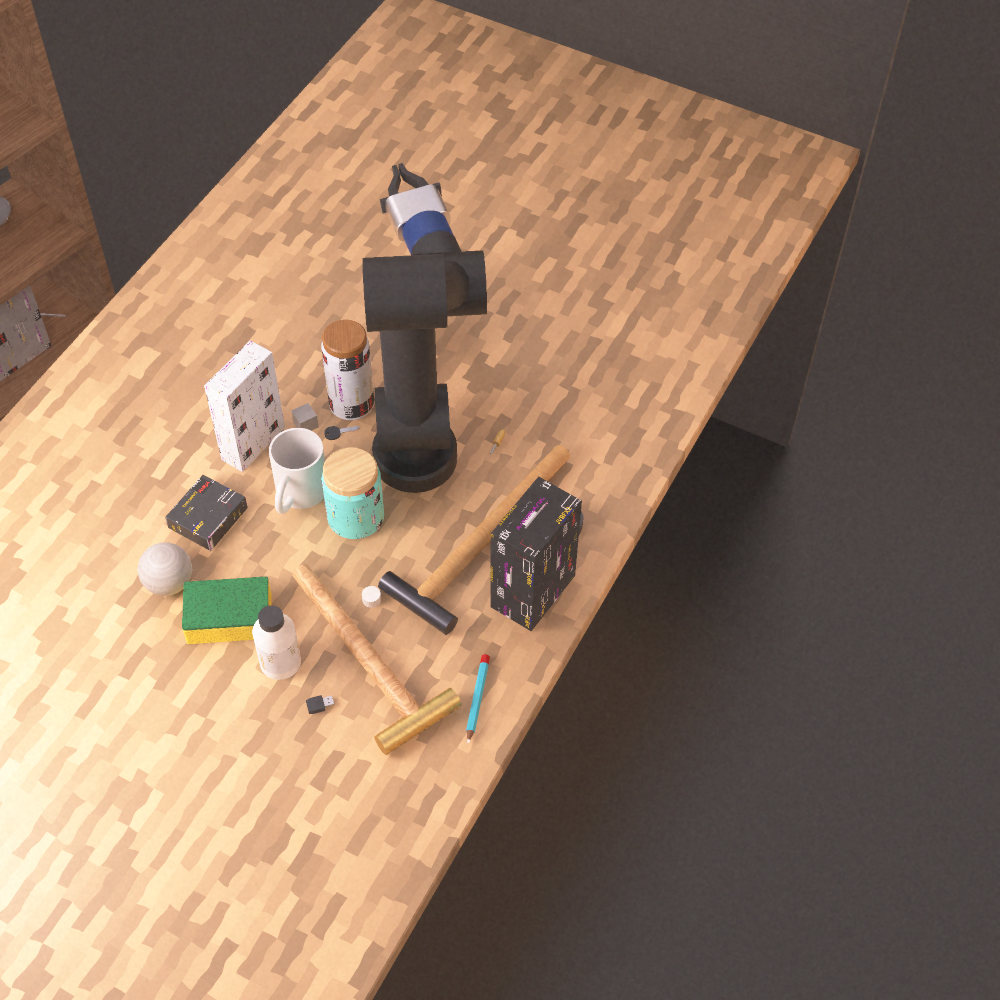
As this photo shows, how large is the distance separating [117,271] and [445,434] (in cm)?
162.1

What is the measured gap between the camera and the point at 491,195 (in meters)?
2.41

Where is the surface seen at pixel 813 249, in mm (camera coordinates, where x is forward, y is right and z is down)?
(2682, 542, -433)

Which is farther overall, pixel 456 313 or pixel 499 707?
pixel 456 313

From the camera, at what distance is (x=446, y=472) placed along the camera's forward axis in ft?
6.81

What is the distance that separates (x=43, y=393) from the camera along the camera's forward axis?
2175 mm

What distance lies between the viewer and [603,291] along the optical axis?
2.29 metres

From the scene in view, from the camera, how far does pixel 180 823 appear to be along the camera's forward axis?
1.81 meters

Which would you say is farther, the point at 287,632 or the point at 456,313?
the point at 456,313

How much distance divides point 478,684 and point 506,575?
140 mm

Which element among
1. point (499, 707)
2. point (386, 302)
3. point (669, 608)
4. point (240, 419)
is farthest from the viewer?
point (669, 608)

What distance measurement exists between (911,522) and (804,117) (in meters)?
0.90

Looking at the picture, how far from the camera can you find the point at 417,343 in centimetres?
185.3

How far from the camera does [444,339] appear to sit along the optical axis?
7.343 ft

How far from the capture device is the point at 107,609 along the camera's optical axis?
77.75 inches

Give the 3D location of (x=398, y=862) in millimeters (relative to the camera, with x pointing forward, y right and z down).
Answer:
(1785, -117, 417)

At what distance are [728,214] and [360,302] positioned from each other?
587mm

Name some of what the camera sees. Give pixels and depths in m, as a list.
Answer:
- pencil (477, 696): 1.897 m
